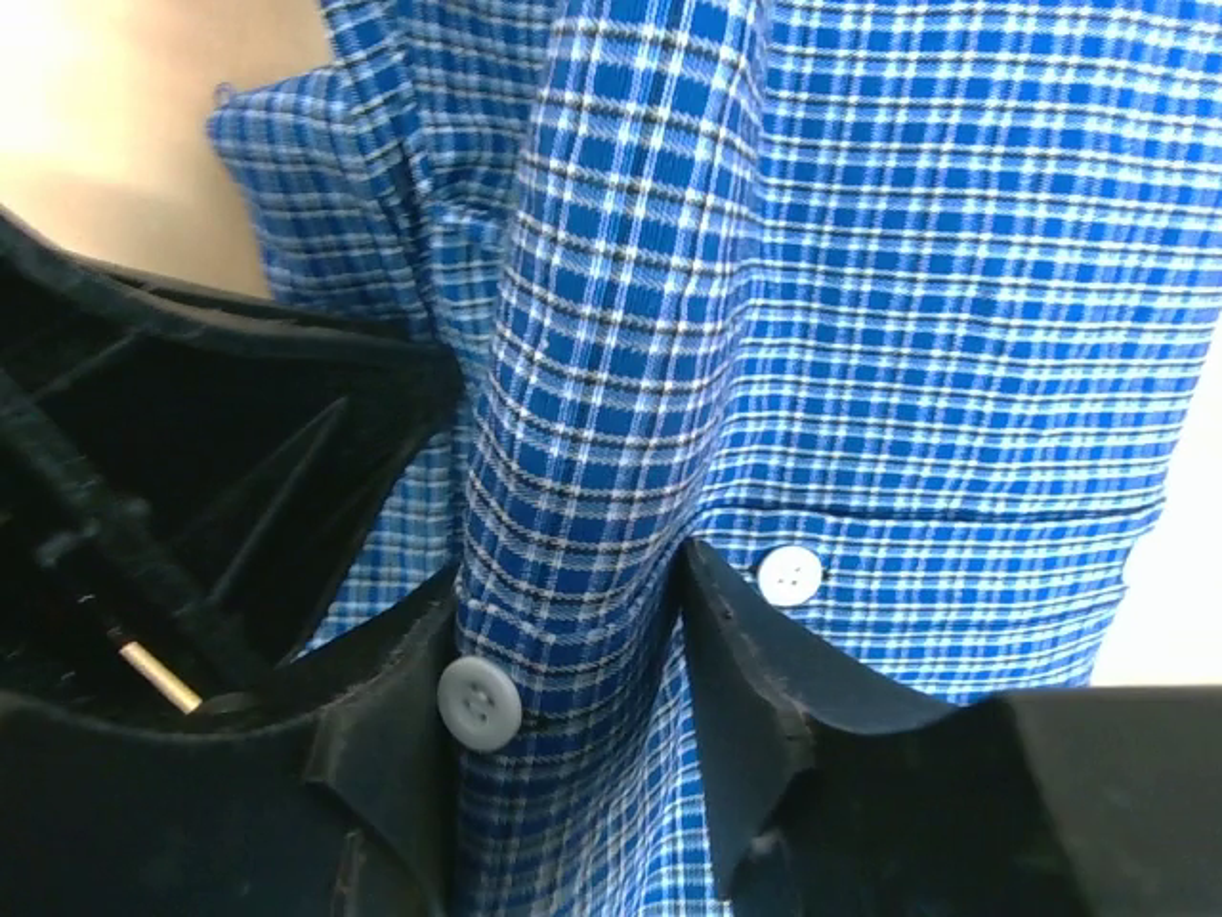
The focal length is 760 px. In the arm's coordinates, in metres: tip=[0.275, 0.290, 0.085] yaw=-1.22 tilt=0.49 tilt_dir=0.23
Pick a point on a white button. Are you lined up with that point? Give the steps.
White button: pixel (480, 705)
Spot straight below the gripper: (588, 561)
Error right in the picture ≈ -0.016 m
Error up in the picture ≈ 0.003 m
Picture right, in the arm's axes = (cos(yaw), sin(yaw)) = (cos(-1.22), sin(-1.22)) = (0.344, -0.939)
Picture up, in the arm's axes = (-sin(yaw), cos(yaw)) = (0.939, 0.344)
Move = error right × picture right + error up × picture up = -0.016 × (0.344, -0.939) + 0.003 × (0.939, 0.344) = (-0.003, 0.016) m
Goal = tip + move = (0.275, 0.290) + (-0.003, 0.016) = (0.272, 0.306) m
Length of the move = √((-0.003)² + 0.016²) = 0.016 m
Lined up (within 0.02 m)? 0.016 < 0.02, so yes
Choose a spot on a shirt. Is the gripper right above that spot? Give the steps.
Shirt: pixel (917, 251)
Spot straight below the gripper: (588, 561)
Error right in the picture ≈ 0.065 m
Error up in the picture ≈ 0.056 m
Picture right, in the arm's axes = (cos(yaw), sin(yaw)) = (cos(-1.22), sin(-1.22)) = (0.344, -0.939)
Picture up, in the arm's axes = (-sin(yaw), cos(yaw)) = (0.939, 0.344)
Move = error right × picture right + error up × picture up = 0.065 × (0.344, -0.939) + 0.056 × (0.939, 0.344) = (0.075, -0.042) m
Goal = tip + move = (0.275, 0.290) + (0.075, -0.042) = (0.350, 0.248) m
Length of the move = √(0.075² + (-0.042)²) = 0.086 m
Lined up (within 0.02 m)? 0.086 ≥ 0.02, so no
